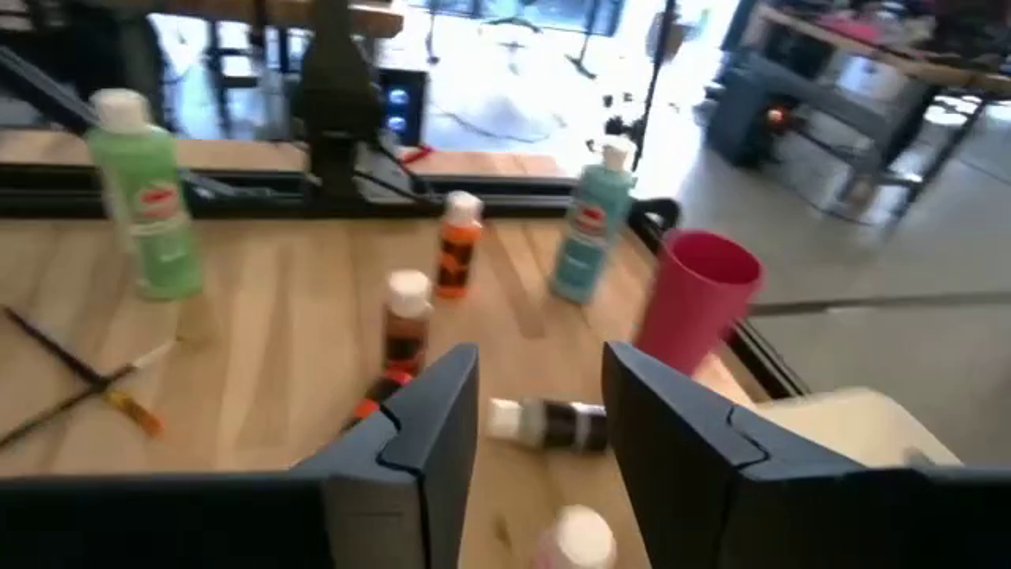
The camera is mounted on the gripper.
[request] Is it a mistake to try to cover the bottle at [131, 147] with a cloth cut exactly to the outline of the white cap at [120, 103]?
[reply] Yes.
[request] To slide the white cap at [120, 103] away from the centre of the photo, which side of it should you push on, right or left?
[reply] Right.
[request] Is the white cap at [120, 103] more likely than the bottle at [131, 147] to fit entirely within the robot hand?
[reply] Yes.
